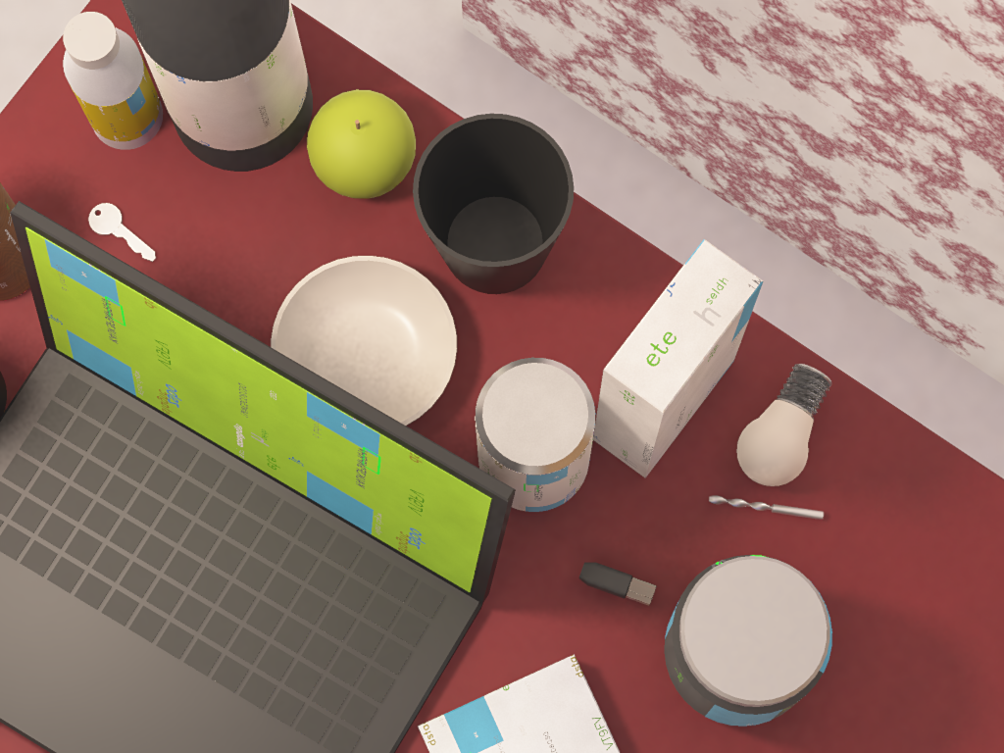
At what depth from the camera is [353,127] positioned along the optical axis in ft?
4.531

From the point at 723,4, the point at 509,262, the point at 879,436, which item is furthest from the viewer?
the point at 723,4

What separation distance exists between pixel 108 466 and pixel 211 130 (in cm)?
20.8

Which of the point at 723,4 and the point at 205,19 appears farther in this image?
the point at 723,4

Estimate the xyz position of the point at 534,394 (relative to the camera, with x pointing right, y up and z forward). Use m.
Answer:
(0.018, -0.010, 1.279)

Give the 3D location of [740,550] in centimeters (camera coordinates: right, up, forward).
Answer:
(14.1, -10.3, 138.1)

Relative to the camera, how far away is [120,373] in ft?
4.473

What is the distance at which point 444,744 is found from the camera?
4.374 feet

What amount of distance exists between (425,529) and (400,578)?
2.88 inches

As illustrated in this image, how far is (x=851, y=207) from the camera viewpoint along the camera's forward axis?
211.0 cm

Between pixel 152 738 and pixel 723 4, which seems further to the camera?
pixel 723 4

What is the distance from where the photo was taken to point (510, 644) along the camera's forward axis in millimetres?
1369

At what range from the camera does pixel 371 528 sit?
53.35 inches

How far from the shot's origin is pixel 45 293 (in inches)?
51.68

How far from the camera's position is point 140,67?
1.363m

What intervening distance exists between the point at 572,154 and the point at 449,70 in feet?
0.499

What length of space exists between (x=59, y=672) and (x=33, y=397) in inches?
6.51
